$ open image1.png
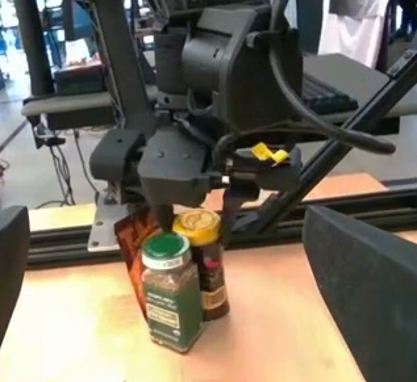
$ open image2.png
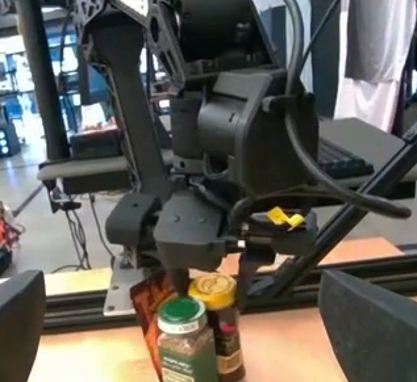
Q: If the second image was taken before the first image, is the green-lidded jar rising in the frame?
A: Yes.
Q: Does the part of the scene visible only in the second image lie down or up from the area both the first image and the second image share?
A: Up.
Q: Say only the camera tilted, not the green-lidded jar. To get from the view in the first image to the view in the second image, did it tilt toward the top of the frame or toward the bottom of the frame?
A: Toward the top of the frame.
